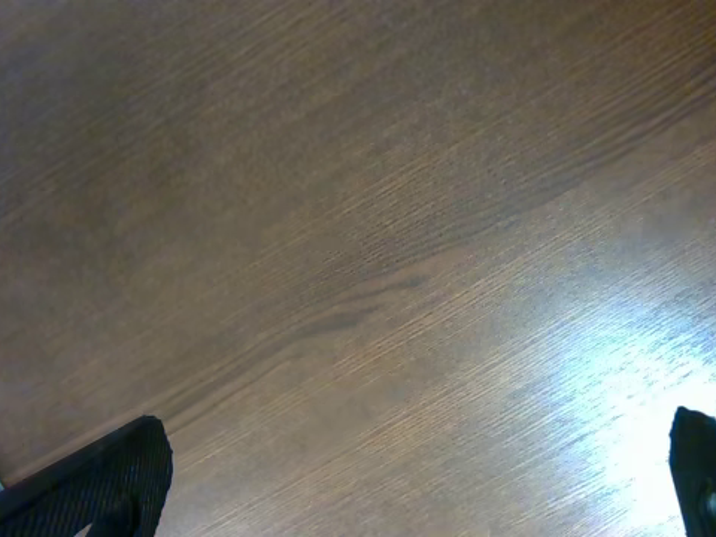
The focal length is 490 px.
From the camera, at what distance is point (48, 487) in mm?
71

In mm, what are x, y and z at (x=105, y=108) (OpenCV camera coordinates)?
(-166, -106, 332)

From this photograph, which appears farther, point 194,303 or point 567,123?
point 194,303

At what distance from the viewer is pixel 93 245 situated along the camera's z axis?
33.8 cm

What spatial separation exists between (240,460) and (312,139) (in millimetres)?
223

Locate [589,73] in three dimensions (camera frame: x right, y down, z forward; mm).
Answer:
(154, -129, 306)

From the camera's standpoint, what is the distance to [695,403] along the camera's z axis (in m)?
0.313

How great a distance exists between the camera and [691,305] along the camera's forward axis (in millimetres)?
309

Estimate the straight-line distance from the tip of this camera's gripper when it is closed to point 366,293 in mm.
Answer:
232

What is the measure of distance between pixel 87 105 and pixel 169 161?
65mm

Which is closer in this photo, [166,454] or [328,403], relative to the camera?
[166,454]

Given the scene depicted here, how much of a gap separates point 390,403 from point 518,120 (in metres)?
0.209

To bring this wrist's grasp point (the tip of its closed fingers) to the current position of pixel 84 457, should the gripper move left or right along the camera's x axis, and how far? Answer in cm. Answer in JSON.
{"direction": "left", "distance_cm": 5.0}

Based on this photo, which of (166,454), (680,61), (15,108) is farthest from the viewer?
(15,108)

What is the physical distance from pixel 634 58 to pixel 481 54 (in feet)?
0.337

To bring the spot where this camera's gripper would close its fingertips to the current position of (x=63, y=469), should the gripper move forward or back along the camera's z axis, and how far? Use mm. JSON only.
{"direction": "back", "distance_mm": 19}

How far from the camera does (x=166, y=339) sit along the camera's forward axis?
13.30 inches

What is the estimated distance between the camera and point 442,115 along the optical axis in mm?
315

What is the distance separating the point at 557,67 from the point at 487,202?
10.0 centimetres

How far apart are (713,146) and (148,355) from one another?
40.6 centimetres

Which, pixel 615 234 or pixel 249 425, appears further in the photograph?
pixel 249 425

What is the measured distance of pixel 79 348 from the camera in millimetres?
343

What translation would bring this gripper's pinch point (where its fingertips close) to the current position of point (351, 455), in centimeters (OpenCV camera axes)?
(-1.2, 9.4, 23.8)

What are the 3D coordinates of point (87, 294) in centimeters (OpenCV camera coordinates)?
(-18.1, 1.8, 34.0)

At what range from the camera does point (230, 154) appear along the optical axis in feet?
1.075

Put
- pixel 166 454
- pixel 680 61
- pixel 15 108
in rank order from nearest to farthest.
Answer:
pixel 166 454
pixel 680 61
pixel 15 108

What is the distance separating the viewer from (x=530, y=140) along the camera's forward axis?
312 millimetres
